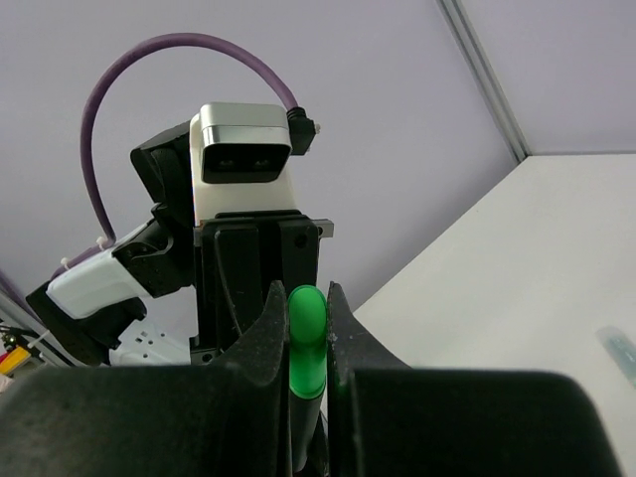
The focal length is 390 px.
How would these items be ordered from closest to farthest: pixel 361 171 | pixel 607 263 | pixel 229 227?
pixel 229 227
pixel 607 263
pixel 361 171

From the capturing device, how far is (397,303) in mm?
742

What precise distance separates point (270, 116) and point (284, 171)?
4.1cm

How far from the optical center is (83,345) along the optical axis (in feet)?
1.512

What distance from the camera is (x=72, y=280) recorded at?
0.404 meters

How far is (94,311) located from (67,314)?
0.118 feet

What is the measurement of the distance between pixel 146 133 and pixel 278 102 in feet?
0.811

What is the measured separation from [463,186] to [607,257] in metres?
0.418

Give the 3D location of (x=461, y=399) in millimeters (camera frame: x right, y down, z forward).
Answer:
(13, 14, 33)

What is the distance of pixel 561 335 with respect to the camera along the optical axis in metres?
0.485

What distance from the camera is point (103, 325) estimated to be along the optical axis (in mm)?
472

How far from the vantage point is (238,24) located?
2.294 feet

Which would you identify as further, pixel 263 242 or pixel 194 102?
pixel 194 102

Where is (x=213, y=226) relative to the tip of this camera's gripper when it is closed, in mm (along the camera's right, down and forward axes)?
(-50, -28, 47)

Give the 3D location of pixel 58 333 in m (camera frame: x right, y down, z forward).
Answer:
(-0.305, 0.110, 0.455)

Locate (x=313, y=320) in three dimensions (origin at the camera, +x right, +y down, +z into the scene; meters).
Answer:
(-0.001, 0.023, 0.113)

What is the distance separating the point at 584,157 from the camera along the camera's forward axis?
762 millimetres

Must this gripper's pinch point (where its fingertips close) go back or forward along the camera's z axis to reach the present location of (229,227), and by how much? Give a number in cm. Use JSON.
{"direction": "forward", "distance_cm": 4.6}

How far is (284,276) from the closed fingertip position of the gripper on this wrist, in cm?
5.5

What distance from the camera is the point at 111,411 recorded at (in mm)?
33

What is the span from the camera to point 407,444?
0.102ft

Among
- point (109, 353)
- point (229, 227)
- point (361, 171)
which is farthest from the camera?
point (361, 171)

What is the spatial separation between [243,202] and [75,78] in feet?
1.987

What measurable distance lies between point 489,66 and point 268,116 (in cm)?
85.3

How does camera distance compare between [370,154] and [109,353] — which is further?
[370,154]

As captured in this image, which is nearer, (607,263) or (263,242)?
(263,242)

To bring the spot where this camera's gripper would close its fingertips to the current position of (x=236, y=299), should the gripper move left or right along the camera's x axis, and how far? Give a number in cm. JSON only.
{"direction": "left", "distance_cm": 3.8}
